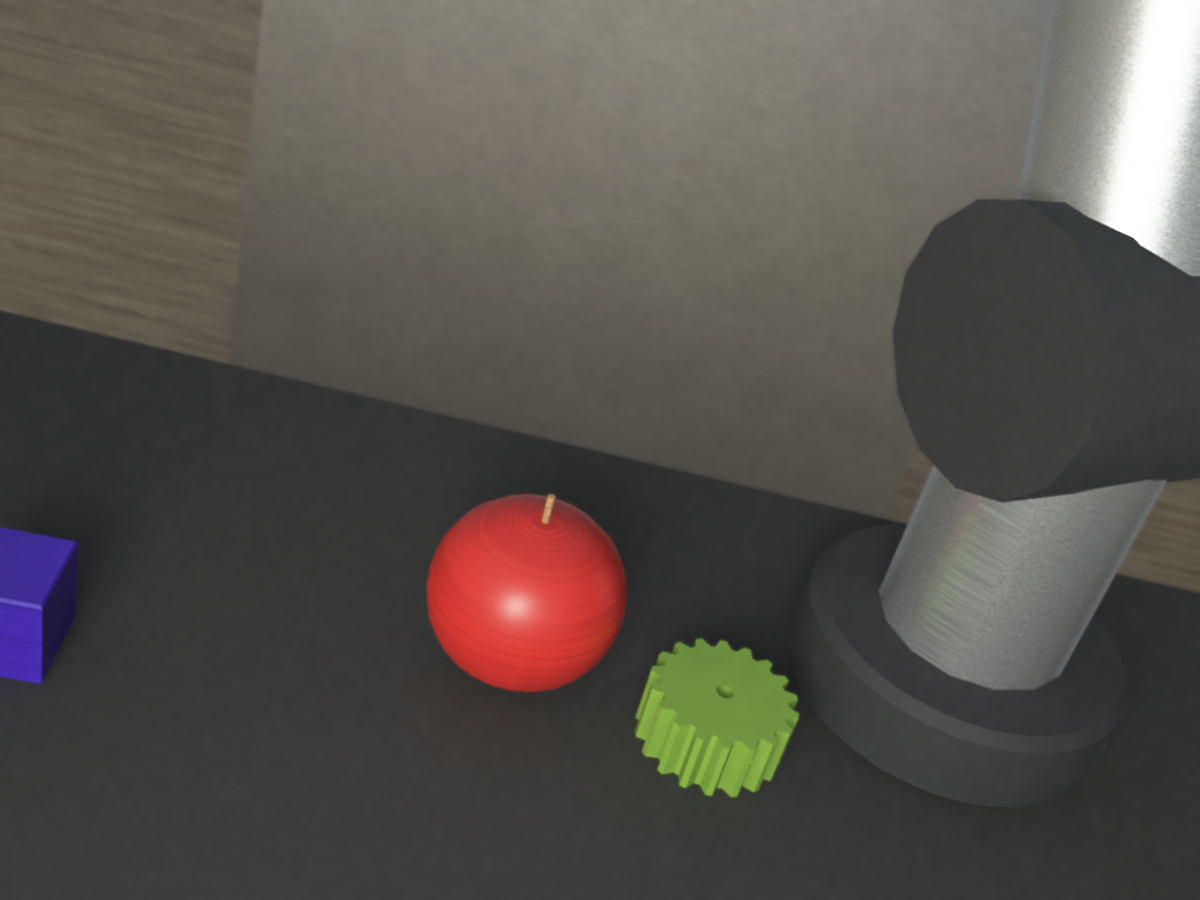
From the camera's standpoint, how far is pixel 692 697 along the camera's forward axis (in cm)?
48.4

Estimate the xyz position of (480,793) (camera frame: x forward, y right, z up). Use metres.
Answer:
(0.460, -0.038, -0.108)

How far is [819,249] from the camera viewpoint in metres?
1.61

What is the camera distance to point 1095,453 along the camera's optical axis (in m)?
0.42

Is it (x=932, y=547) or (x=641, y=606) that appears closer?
(x=932, y=547)

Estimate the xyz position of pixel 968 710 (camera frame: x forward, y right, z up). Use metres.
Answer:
(0.491, 0.124, -0.088)

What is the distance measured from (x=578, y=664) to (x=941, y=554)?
128 millimetres

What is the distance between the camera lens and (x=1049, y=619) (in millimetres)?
487

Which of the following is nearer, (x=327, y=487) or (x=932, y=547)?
(x=932, y=547)

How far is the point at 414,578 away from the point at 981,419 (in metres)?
0.21

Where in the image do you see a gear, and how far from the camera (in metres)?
(716,717), 0.478 metres

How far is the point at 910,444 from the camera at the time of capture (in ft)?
5.72

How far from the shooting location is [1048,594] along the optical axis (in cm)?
47.9

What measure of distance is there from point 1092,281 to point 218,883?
298 millimetres

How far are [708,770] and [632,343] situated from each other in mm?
1244

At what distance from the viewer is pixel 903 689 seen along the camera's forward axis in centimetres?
49.2

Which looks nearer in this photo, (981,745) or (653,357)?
(981,745)

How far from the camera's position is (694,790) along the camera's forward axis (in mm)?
481
